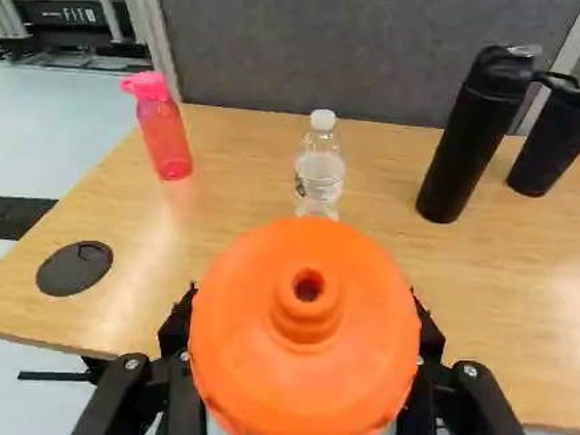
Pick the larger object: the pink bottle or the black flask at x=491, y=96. Between the pink bottle and the black flask at x=491, y=96, the one that would be longer end to end is the black flask.
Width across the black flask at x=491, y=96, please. For the black flask at x=491, y=96, the width is 7.0 cm.
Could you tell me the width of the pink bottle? Edge to edge, the pink bottle spans 6.3 cm.
